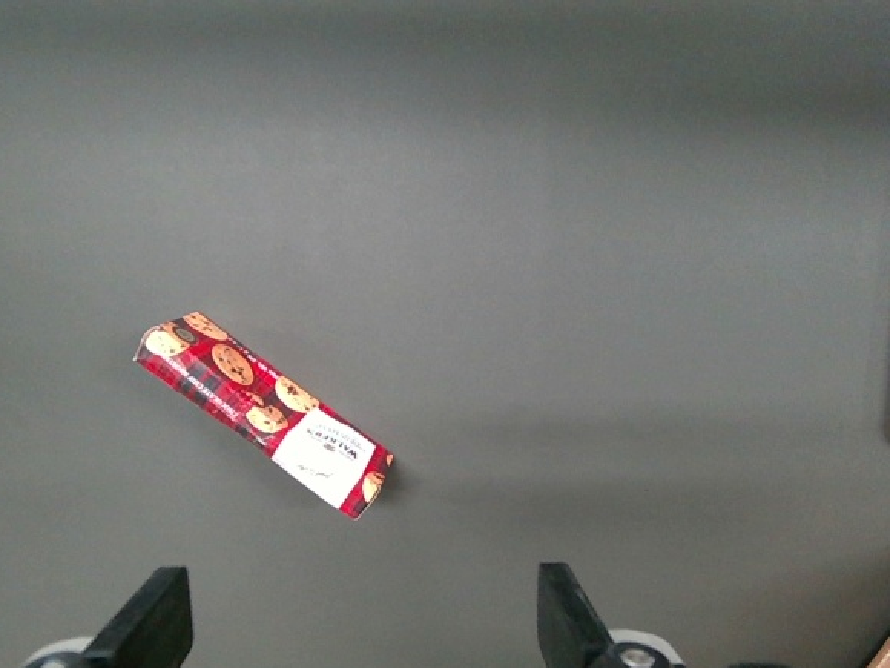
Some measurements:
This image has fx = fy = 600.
the biscuit packet longest visible dimension - 23.4 centimeters.
